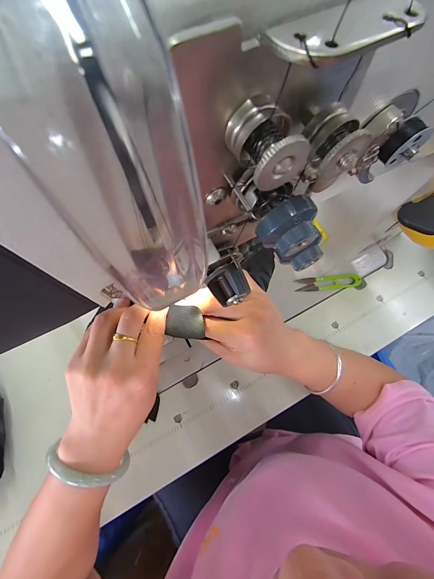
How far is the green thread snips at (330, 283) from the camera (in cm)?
47.3
